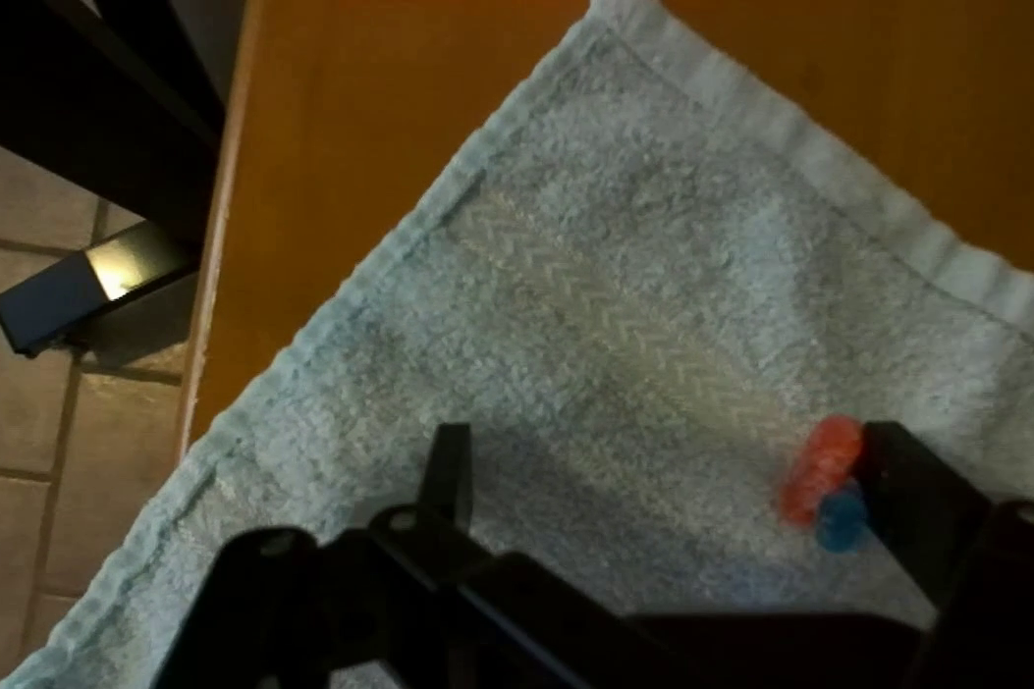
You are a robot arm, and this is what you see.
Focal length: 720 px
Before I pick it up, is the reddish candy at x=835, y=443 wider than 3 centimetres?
nope
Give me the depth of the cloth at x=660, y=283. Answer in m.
0.171 metres
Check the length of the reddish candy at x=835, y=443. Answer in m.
0.028 metres
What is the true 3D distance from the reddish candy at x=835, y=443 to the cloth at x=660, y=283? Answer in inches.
2.1 inches
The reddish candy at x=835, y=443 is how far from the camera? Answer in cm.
16.6 centimetres
